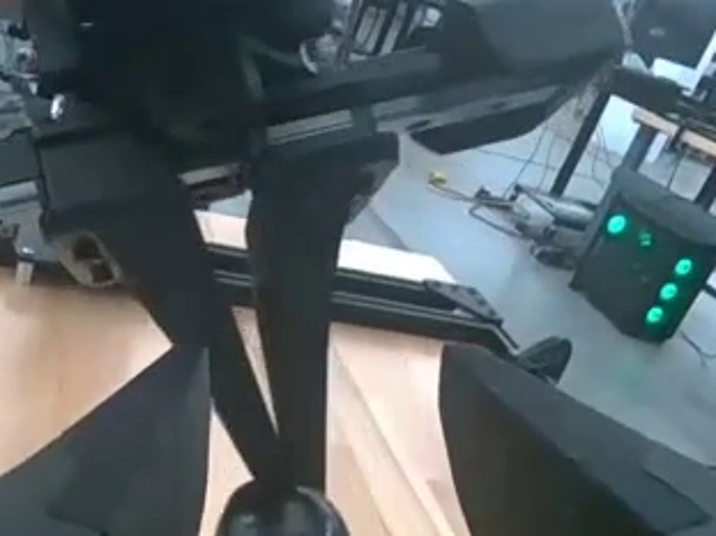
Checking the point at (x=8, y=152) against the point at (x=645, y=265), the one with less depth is the point at (x=8, y=152).
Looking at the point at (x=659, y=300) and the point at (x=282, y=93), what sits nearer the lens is the point at (x=282, y=93).
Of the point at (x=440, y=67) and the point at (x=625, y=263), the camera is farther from the point at (x=625, y=263).
